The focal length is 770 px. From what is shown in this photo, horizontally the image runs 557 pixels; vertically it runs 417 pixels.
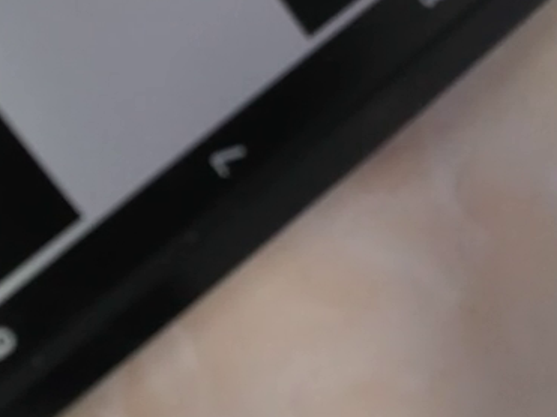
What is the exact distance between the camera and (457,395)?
111 mm

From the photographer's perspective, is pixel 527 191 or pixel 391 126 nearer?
pixel 391 126

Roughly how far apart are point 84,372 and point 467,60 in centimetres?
5.6

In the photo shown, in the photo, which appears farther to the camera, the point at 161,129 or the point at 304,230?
the point at 304,230

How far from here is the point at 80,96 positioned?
0.075 m

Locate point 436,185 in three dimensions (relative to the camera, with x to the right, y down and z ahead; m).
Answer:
(0.022, -0.003, 0.107)

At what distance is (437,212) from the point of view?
10.8cm

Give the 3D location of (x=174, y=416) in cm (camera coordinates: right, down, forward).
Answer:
(-1.3, 2.7, 9.8)

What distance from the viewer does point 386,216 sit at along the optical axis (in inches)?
4.15

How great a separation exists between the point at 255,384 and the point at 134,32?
0.050 m

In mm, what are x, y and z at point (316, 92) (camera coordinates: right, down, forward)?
(4, -13, 83)

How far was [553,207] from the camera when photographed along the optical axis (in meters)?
0.114

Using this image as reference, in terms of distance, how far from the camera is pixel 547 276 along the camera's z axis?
11.4 cm

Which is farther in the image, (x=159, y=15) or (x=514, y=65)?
(x=514, y=65)

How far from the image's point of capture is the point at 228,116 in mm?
80

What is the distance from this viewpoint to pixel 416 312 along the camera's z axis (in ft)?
0.354

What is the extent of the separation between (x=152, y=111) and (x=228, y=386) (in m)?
0.041

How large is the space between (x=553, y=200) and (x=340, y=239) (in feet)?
0.116

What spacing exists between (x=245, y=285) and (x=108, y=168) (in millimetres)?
30

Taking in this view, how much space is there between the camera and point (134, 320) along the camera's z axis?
0.079 metres
